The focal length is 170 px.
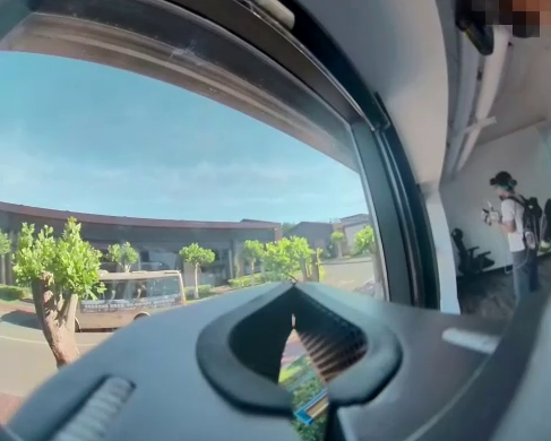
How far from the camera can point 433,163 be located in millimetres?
792

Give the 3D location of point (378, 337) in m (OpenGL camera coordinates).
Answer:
(0.037, -0.045, -0.052)

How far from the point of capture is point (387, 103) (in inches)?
15.65

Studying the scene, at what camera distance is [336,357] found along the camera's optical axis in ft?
0.241

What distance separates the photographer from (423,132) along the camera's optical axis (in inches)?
20.32

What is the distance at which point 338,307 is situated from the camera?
2.95 inches

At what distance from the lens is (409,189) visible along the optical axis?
381 mm

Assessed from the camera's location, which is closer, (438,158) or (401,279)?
(401,279)

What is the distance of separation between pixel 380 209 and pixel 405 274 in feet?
0.601

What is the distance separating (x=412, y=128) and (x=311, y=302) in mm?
775

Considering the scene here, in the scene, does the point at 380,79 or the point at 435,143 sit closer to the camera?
the point at 380,79

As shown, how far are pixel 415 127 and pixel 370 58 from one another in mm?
406

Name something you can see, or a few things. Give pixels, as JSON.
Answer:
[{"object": "backpack", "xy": [533, 221]}, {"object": "bus", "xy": [129, 297]}]

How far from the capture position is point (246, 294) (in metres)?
0.089

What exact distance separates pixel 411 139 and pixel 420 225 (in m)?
0.479

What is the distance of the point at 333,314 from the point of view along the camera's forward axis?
0.072 m

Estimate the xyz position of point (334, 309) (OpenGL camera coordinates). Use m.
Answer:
(0.027, -0.042, -0.073)
